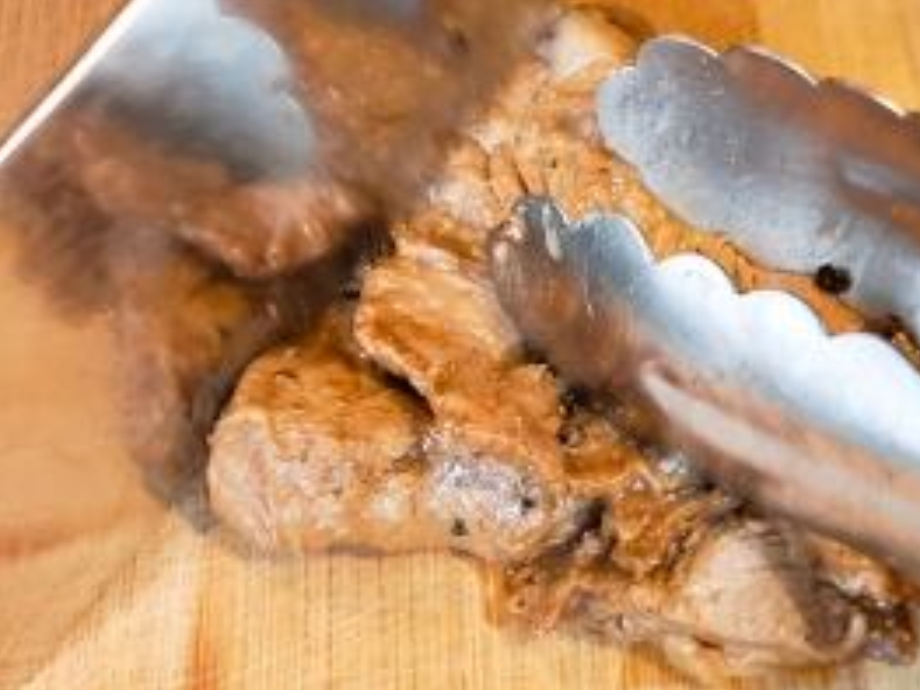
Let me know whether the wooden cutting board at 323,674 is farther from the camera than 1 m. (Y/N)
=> N.
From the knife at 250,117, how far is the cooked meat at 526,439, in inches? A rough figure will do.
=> About 3 in.
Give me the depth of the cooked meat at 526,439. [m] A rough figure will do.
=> About 0.41 m.
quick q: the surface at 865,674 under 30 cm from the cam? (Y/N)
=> N.
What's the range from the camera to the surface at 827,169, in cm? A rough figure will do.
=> About 40 cm.
